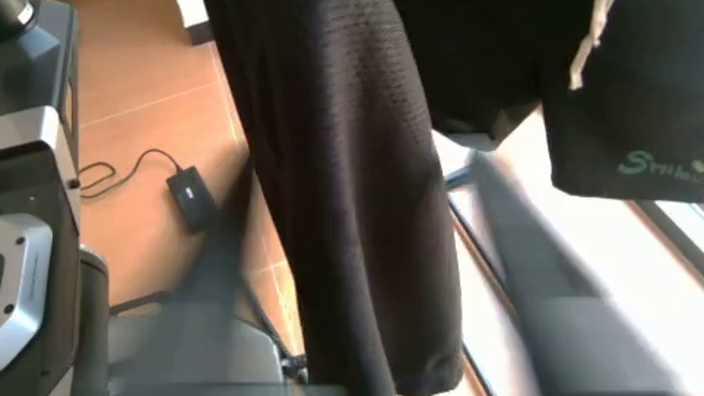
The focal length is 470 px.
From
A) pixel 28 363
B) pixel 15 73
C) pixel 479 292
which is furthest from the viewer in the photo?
pixel 479 292

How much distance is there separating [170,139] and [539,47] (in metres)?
1.364

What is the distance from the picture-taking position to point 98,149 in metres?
1.595

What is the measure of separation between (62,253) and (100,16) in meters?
2.125

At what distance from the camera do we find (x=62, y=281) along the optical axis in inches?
14.95

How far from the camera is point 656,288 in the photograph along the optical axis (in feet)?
3.606

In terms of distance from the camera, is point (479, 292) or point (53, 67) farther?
point (479, 292)

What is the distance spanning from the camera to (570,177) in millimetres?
593

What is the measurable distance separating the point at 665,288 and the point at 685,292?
0.039 m

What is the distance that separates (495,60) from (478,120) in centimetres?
9.4

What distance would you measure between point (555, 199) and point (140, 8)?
1.924 metres

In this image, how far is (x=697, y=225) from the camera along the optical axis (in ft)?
3.684

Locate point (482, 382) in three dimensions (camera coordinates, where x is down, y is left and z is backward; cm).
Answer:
(39.5, -28.0, -104.1)

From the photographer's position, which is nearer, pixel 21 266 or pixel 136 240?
pixel 21 266

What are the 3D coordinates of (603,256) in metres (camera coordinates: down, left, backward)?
(0.139, -0.602, -1.157)

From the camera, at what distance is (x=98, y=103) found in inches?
68.25

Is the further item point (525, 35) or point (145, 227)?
point (145, 227)

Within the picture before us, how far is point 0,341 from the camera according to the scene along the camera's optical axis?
328 millimetres

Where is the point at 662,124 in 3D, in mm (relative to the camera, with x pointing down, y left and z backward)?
(-77, -325, -501)

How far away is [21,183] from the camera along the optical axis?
1.377 feet

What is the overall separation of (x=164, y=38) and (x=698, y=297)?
1.972 meters

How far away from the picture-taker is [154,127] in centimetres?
161.4

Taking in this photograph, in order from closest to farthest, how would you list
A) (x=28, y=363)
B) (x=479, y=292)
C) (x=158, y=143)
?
(x=28, y=363) < (x=479, y=292) < (x=158, y=143)
